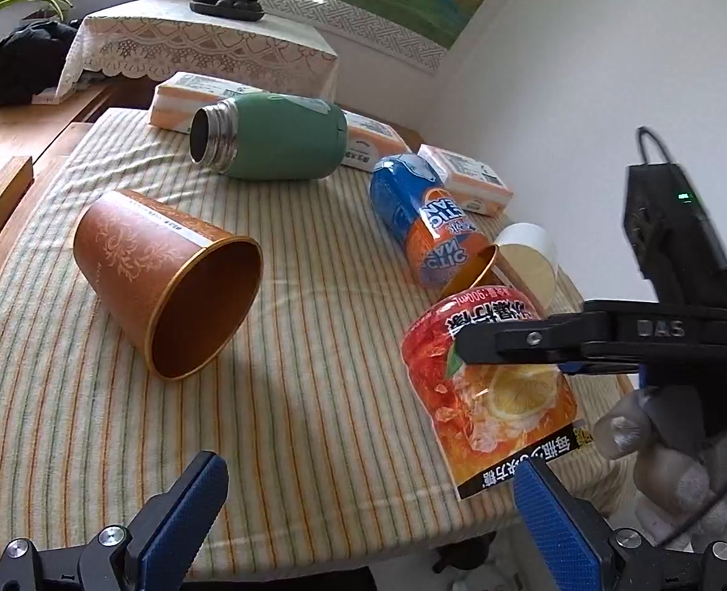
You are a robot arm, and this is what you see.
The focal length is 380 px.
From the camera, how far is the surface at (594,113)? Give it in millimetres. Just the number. 961
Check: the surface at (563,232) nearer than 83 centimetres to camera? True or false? false
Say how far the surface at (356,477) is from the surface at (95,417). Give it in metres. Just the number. 0.133
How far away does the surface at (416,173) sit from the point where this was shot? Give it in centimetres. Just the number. 32.5
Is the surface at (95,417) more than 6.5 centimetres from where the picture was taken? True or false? true
